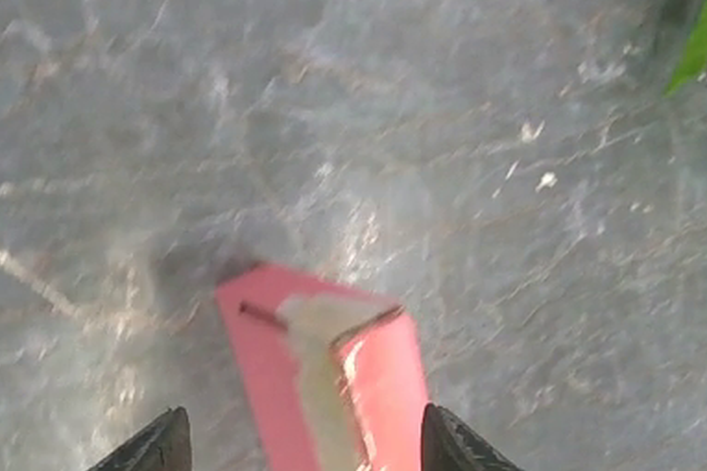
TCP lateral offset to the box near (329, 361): Right by 0.7 cm
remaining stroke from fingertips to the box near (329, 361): 3.7 cm
